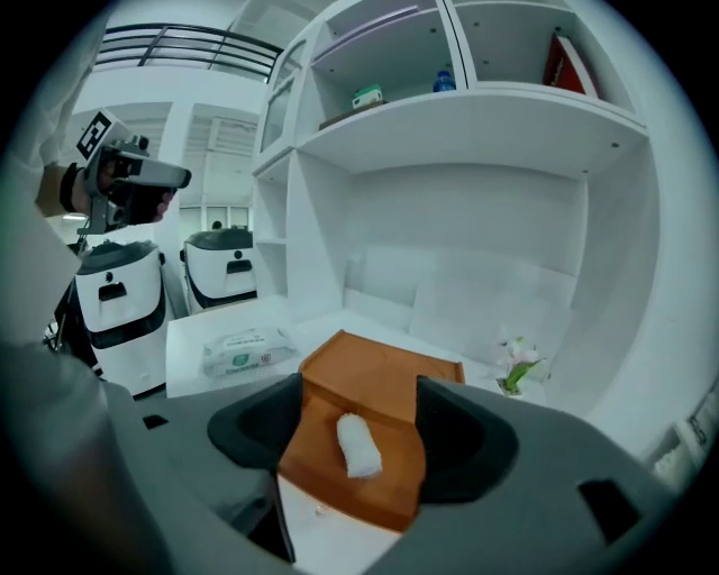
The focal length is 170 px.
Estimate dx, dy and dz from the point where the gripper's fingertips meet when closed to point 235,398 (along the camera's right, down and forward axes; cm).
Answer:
(-4.1, -1.2, -5.8)

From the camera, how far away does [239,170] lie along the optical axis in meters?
2.618

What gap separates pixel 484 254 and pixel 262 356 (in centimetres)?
58.9

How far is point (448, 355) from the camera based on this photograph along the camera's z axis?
0.417 m

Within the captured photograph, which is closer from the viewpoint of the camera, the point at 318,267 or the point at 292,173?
the point at 292,173

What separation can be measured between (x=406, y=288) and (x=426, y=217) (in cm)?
24.0

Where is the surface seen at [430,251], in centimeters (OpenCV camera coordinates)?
(21.1, -11.8, 49.3)

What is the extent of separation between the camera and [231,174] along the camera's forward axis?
2.833m

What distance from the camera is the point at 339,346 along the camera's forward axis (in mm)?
309

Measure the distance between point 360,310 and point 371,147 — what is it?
20.65 inches

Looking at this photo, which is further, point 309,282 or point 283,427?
point 309,282

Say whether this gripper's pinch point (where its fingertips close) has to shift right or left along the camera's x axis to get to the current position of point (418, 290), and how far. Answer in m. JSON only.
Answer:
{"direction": "right", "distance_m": 0.168}

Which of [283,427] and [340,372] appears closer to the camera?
[283,427]

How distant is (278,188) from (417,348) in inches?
30.02

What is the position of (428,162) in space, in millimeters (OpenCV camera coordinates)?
(187, -360, 394)

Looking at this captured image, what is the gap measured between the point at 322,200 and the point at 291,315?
0.363 m

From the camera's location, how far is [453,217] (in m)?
0.428

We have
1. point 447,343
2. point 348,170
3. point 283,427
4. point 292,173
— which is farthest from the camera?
point 348,170

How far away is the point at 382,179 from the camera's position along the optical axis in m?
0.536

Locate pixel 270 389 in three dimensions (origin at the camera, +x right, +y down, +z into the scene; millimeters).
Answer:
(-40, 44, 63)

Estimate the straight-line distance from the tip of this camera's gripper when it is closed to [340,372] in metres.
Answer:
0.163

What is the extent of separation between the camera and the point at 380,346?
1.051 feet

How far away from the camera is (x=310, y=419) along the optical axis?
0.694 feet

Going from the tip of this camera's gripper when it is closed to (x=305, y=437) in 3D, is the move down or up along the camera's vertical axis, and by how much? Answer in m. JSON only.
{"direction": "down", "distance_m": 0.152}

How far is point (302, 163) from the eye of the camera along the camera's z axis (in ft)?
1.253

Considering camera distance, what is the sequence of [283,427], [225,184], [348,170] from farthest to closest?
[225,184] > [348,170] > [283,427]

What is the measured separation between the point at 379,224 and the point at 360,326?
0.367 metres
